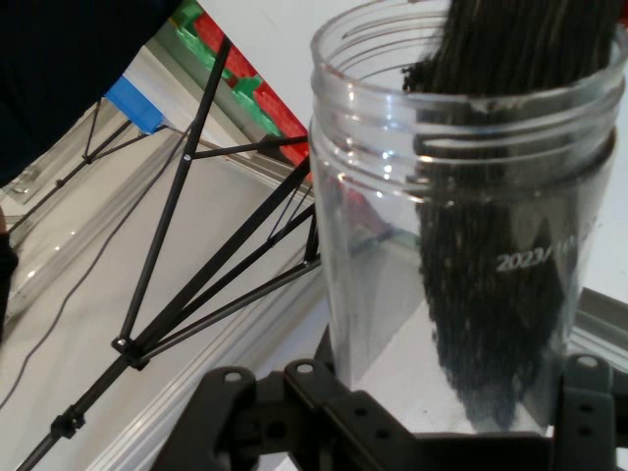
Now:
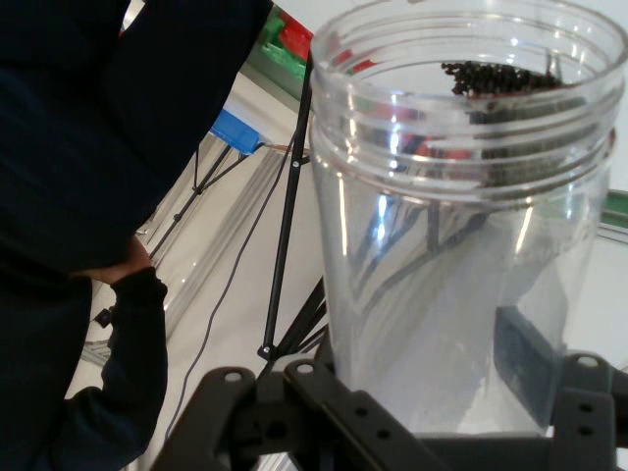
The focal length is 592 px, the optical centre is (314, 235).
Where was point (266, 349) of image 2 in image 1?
[121, 342]
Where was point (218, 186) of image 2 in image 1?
[111, 160]
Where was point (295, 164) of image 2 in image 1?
[187, 157]
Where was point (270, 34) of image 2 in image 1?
[187, 19]
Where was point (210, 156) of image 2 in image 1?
[108, 128]
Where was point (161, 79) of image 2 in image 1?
[56, 41]
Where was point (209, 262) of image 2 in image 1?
[87, 237]
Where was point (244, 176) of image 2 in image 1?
[141, 154]
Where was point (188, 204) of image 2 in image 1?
[75, 172]
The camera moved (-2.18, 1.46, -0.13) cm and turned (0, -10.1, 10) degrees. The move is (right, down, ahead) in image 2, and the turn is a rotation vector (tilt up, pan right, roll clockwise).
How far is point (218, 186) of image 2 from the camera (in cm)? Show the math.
In image 1: (111, 160)
Lens distortion: small
With the camera's turn undone = (111, 160) rotated by (0, 10.1, -10) degrees = (212, 189)
Disparity in x = 212 - 218 = -6 px, too small to triangulate
Estimated depth ≈ 306.0 cm
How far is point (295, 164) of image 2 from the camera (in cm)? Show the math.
In image 1: (187, 157)
Lens distortion: small
With the camera's turn undone = (187, 157) rotated by (0, 10.1, -10) degrees = (281, 173)
Disparity in x = 281 - 295 = -14 px
Pixels from centre = 281 - 314 = -33 px
Depth = (focal length * move right - pixels from centre * move ahead) / disparity = (592 * (-2.18) - (-33) * (-0.13)) / (-14) = (-1290.56 - 4.29) / (-14) = -1294.85 / (-14) = 92.5 cm
